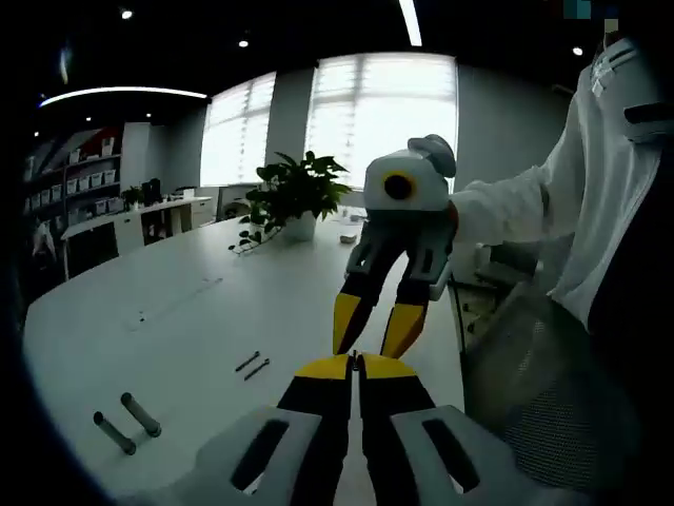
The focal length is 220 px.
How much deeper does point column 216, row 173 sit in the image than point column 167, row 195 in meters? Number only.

0.58

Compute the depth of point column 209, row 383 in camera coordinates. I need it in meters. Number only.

0.22

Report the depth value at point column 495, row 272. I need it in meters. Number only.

1.54

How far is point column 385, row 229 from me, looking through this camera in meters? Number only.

0.21

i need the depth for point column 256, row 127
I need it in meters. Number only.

2.67

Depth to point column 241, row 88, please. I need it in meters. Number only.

2.55

